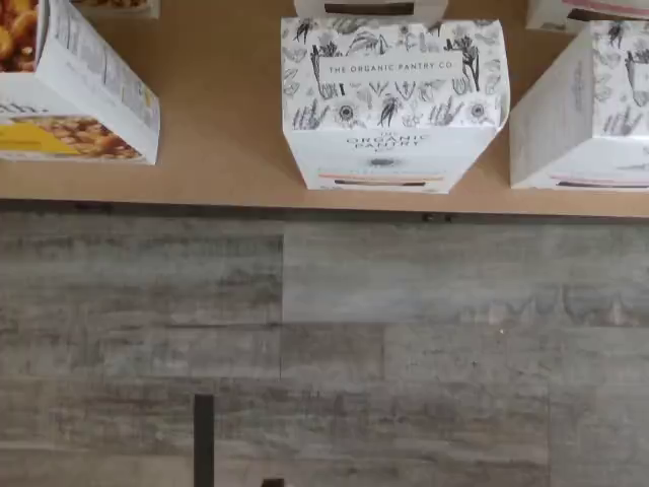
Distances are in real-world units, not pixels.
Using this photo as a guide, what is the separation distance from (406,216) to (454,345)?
0.13 metres

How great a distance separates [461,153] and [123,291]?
363mm

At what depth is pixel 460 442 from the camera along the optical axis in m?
0.56

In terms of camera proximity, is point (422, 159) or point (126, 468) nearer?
point (422, 159)

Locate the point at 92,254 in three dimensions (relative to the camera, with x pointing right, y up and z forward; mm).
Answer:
(-232, 1, 594)

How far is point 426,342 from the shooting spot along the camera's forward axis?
57.4cm

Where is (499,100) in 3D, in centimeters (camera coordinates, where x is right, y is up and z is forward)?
(8.9, 8.2, 32.9)

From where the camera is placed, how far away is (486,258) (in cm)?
58.0

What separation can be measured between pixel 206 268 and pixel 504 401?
30.6 cm

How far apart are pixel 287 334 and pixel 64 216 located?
24.6 cm

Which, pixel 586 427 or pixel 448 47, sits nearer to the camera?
pixel 448 47

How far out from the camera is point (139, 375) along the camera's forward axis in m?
0.58

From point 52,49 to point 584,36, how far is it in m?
0.29

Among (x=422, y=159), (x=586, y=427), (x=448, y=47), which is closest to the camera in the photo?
(x=448, y=47)

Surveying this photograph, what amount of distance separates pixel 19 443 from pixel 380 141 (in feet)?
1.52

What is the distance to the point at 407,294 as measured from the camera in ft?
1.90

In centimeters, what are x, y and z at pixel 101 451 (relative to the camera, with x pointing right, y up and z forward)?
(-21.7, -18.5, 57.7)

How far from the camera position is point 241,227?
59.2 cm

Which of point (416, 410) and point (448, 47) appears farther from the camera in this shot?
point (416, 410)

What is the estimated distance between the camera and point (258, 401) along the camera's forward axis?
575 millimetres

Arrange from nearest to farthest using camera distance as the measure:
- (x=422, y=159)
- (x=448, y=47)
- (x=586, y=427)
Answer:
1. (x=448, y=47)
2. (x=422, y=159)
3. (x=586, y=427)

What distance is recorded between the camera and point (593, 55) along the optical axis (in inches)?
13.15

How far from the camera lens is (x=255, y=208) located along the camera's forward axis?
0.53 meters
